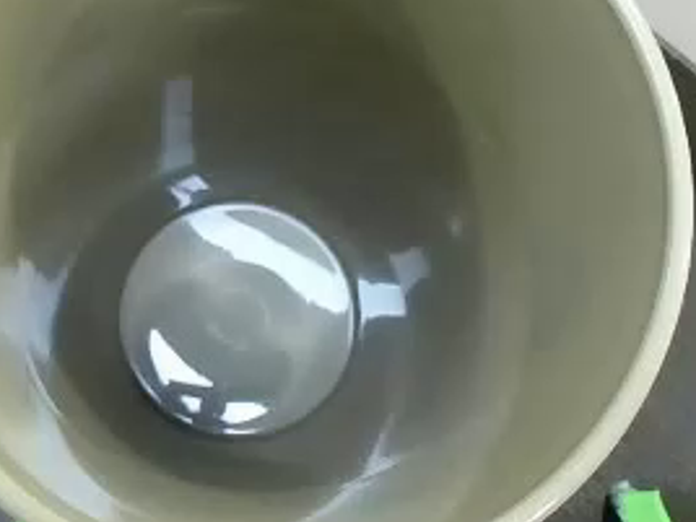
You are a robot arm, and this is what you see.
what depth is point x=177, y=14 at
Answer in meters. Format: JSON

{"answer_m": 0.131}

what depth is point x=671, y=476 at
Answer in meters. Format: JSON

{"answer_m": 0.262}

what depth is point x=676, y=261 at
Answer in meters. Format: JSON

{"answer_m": 0.095}

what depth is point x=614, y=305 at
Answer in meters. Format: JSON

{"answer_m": 0.105}

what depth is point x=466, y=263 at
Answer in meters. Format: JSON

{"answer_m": 0.150}

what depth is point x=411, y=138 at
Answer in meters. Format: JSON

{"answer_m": 0.152}

